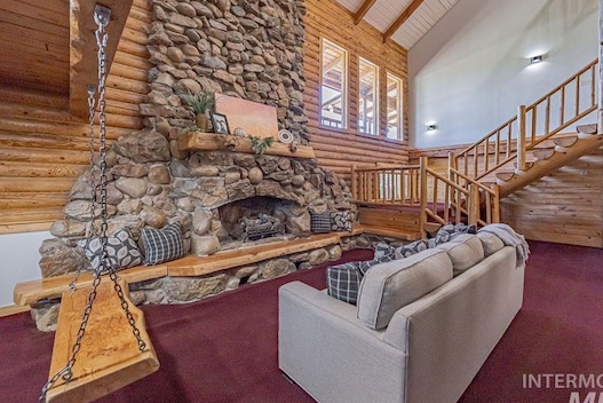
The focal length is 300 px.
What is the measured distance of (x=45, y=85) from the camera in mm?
2917

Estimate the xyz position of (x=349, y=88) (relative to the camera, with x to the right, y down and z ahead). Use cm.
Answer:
(101, -230, 614)

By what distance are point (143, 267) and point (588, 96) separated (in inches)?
282

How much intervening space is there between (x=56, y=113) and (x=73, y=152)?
1.25ft

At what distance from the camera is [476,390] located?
63.7 inches

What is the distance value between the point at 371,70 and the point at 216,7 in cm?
395

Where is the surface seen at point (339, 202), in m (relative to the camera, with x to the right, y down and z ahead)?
(0.70, 0.02, 5.34)

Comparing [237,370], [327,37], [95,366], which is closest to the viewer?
[95,366]

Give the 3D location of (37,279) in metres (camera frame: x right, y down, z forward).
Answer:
(-2.38, 0.72, 2.85)

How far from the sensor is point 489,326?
6.01ft

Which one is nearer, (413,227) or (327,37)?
(413,227)

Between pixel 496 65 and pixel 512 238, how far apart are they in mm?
5372

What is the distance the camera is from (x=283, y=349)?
1.80 meters

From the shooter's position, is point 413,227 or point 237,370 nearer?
point 237,370

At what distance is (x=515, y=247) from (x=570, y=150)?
3186mm

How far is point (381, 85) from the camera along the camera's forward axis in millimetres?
6867

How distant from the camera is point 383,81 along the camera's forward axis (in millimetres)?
6913

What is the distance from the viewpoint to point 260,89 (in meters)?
4.34

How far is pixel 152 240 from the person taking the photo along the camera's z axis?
3178mm

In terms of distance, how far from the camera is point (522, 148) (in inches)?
174

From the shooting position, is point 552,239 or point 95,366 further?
point 552,239

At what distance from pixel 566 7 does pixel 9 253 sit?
28.4ft

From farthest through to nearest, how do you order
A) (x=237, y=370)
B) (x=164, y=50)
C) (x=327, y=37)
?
(x=327, y=37), (x=164, y=50), (x=237, y=370)
